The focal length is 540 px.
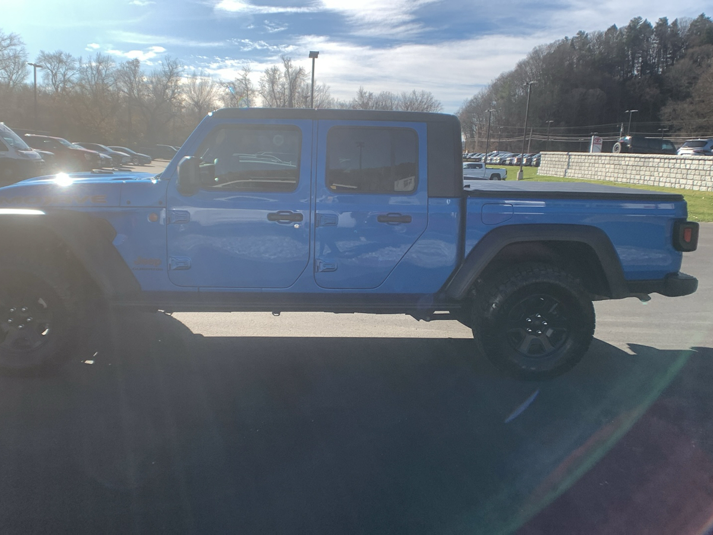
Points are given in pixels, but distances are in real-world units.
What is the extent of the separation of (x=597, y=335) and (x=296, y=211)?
139 inches

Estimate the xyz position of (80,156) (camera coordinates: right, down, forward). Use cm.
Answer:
(-1342, -539, 2601)

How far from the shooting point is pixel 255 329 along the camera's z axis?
5.53m

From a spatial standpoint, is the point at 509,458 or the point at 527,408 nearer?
the point at 509,458

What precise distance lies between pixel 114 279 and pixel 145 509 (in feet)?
6.08

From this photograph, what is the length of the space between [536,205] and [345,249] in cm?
152

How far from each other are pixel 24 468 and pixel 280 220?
2201mm

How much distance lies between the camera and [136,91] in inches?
2938

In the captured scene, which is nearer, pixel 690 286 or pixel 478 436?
pixel 478 436

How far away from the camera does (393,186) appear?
415 centimetres

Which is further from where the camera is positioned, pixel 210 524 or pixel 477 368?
pixel 477 368

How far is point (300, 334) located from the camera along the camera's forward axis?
5415 millimetres

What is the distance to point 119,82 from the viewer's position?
7360cm

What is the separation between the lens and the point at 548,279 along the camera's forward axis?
417cm

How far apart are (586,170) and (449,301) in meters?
35.2

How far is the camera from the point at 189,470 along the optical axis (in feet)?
9.84

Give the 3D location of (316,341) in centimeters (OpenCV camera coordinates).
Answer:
(-38, 72, 521)

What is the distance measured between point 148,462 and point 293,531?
1034 millimetres

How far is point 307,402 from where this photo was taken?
3.87m

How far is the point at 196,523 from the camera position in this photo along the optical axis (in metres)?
2.58

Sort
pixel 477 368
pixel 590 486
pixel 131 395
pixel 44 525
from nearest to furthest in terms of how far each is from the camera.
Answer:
pixel 44 525, pixel 590 486, pixel 131 395, pixel 477 368

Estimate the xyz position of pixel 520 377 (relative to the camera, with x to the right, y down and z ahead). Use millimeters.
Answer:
(1307, 875, 4317)

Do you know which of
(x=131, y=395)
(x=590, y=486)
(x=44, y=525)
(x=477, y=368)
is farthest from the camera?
(x=477, y=368)
